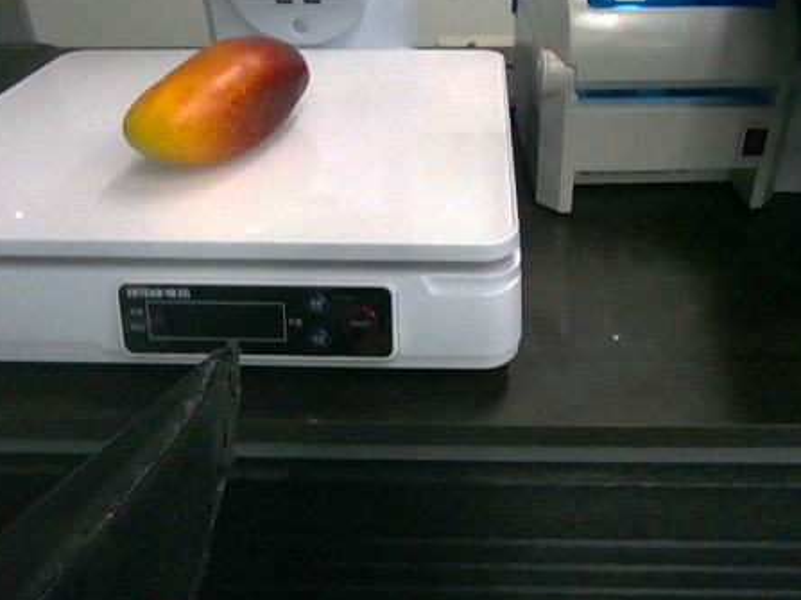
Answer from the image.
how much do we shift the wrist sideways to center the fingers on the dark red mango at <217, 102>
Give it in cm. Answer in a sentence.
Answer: Taken left-right from the claw, the dark red mango at <217, 102> is located 14.1cm left.
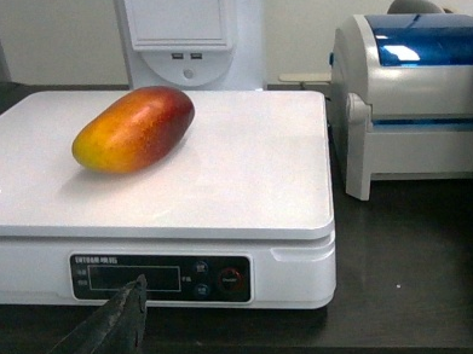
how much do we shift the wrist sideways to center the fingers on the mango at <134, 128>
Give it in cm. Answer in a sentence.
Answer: Taken left-right from the claw, the mango at <134, 128> is located 14.1cm left.
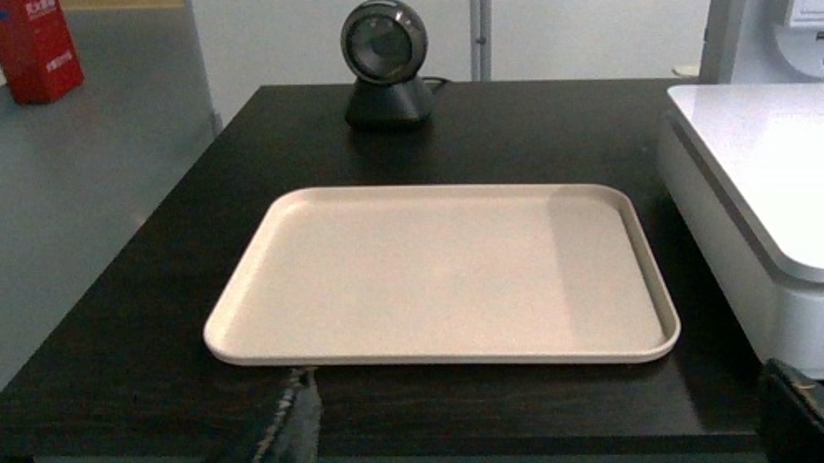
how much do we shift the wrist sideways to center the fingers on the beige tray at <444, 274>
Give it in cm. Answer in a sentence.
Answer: Taken left-right from the claw, the beige tray at <444, 274> is located 2.8cm left.
